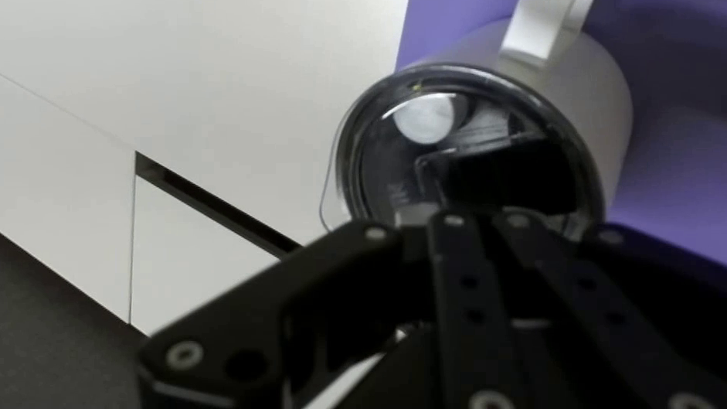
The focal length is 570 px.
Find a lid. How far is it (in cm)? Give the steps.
Pixel: (454, 139)
Opposite edges: (334, 144), (588, 153)
Size in pixels = √((588 − 334)² + (153 − 144)²) = 254 px
Physical size ≈ 7.4 cm
Distance from the camera = focal length × physical size ÷ size in pixels = 570 × 7.4 ÷ 254 = 16.6 cm
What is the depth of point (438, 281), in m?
0.10
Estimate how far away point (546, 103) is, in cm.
15.2
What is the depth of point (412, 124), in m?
0.17
